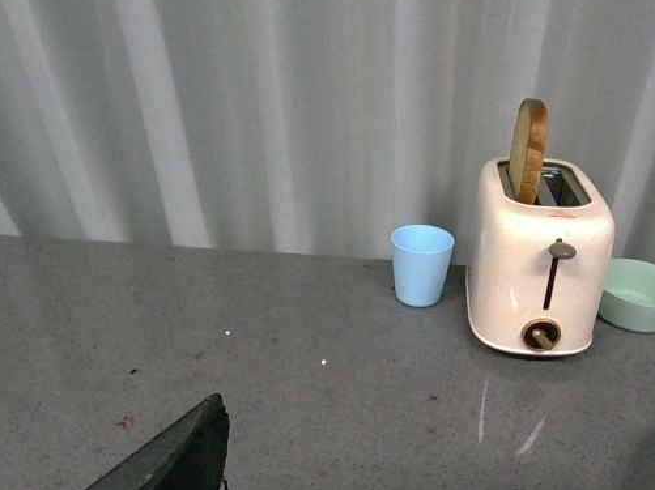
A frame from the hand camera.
the toaster, width
In cm, please. Format: JSON
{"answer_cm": 13.5}

What's the depth to the toaster? In cm, please. Format: JSON
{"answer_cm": 50.2}

